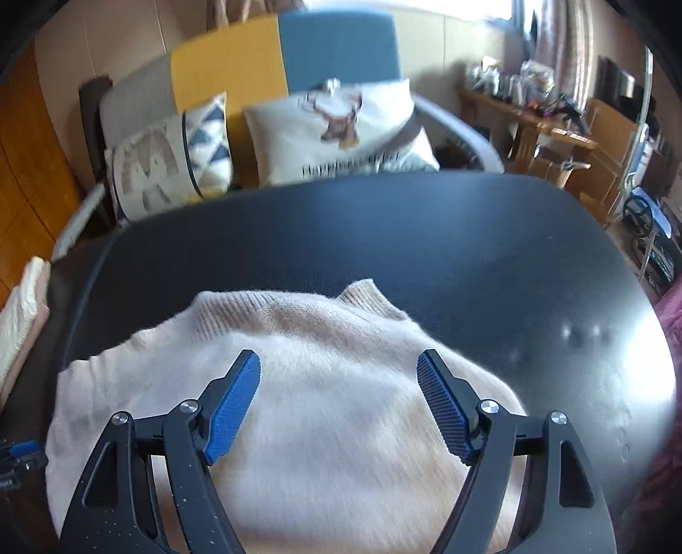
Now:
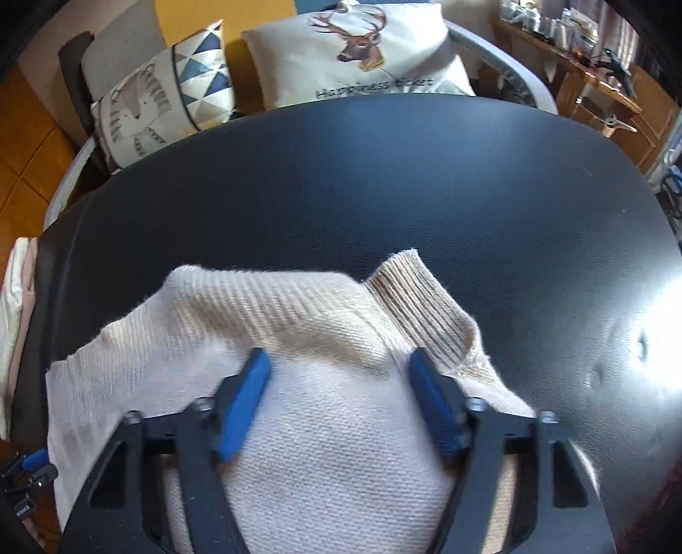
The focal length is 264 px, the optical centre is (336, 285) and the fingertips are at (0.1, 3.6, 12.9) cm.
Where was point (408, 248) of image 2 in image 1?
[366, 278]
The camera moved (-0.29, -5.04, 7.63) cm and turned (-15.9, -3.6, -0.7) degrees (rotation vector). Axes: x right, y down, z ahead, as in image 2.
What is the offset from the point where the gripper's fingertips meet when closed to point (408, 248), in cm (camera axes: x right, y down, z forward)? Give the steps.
Same point in image 1: (366, 278)
Lens distortion: small
Without the rotation = (366, 278) rotated by (15.9, 3.6, 0.7) degrees = (385, 202)
Disparity in y = 202 - 248 = -46 px
Pixels from centre = 202 - 285 = -83 px
Depth = (focal length · move down - pixels from centre · move ahead) / disparity = (264 · (-5.04) - (-83) · 7.63) / (-46) = (-1330.56 - (-633.29)) / (-46) = -697.27 / (-46) = 15.2 cm
Right of the camera ≈ 4.3 cm
Down from the camera ≈ -2.2 cm
Offset = (right, down, depth) - fingertips = (4.3, -2.2, 15.2) - (0.1, 3.6, 12.9) = (4.2, -5.8, 2.3) cm
Between the fingers? no
